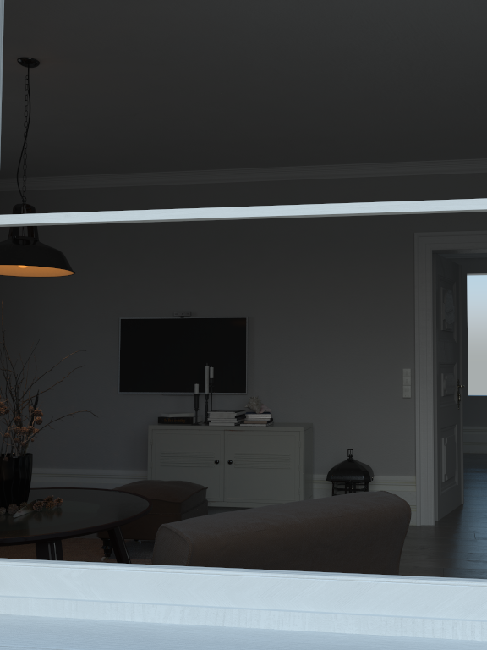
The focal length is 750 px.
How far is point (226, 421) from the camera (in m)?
5.530
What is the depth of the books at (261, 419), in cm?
551.0
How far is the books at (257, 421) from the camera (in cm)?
552.2
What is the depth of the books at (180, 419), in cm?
568.6
